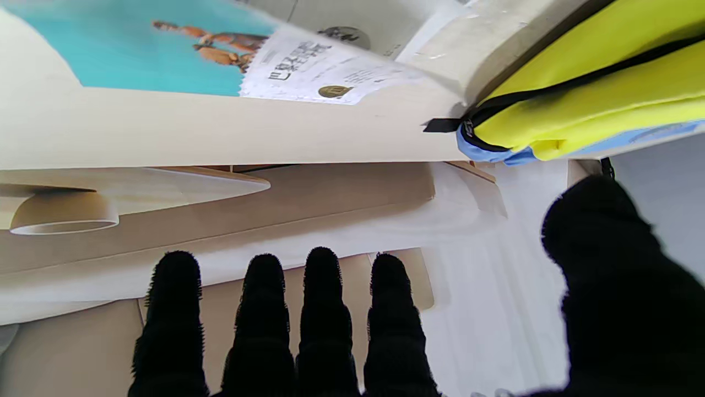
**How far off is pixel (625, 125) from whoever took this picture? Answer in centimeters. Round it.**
Close to 23 cm.

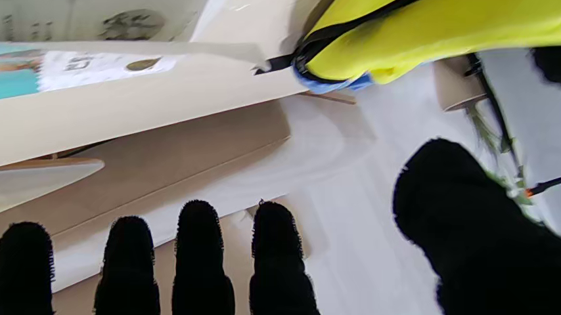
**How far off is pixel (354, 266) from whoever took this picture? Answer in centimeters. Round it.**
Close to 70 cm.

